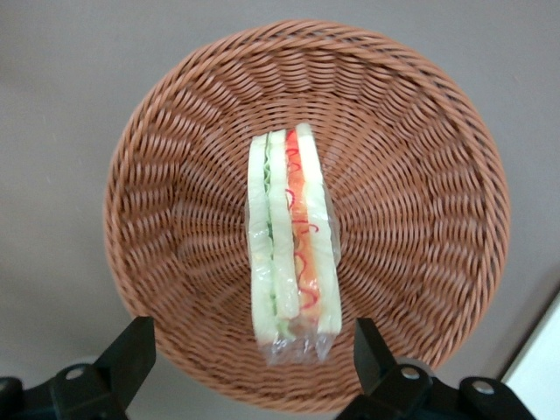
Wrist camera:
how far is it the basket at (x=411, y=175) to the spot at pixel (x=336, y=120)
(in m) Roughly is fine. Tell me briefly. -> I'd say 0.08 m.
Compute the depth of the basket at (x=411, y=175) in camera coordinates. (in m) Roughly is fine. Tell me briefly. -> The depth is 0.27 m.
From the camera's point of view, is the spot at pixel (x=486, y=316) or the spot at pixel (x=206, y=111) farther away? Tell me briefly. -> The spot at pixel (x=486, y=316).
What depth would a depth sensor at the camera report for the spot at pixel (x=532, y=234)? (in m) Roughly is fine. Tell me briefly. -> Looks like 0.29 m.
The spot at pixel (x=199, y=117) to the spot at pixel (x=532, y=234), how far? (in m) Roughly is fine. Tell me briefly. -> Just about 0.29 m.
